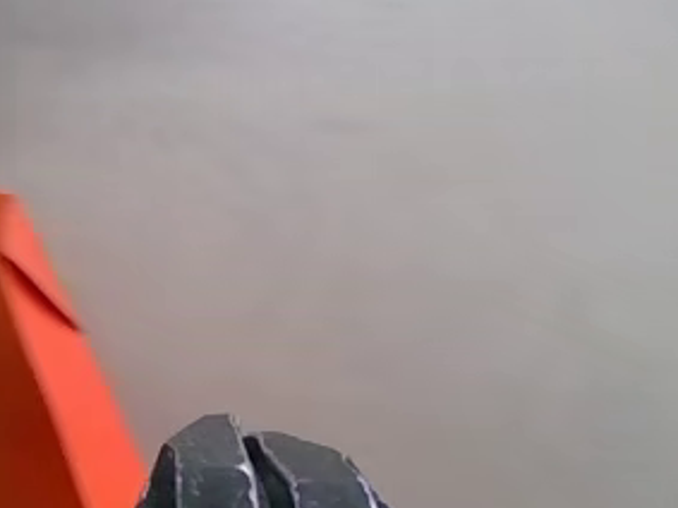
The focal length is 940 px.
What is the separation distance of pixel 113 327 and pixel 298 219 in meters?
0.060

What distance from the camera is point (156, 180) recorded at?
0.240 m

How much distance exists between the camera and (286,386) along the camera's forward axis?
20.6 cm

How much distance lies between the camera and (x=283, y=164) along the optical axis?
25.6 cm

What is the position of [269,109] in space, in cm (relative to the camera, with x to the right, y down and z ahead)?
(-2.0, -4.1, 27.0)

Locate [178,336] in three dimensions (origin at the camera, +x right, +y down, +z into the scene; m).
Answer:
(-0.036, 0.019, 0.208)

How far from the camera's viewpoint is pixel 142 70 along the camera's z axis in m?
0.268

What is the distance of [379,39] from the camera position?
0.308 metres

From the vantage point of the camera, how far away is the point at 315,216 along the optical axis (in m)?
0.245

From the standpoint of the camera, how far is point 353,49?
0.301 m

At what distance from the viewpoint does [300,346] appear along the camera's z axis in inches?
8.48

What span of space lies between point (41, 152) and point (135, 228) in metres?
0.035

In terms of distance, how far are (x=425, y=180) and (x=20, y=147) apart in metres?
0.109

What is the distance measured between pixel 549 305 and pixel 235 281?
80 millimetres

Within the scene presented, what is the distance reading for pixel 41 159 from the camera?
0.770ft

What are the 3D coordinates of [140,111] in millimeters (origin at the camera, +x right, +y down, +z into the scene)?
(-55, -39, 256)
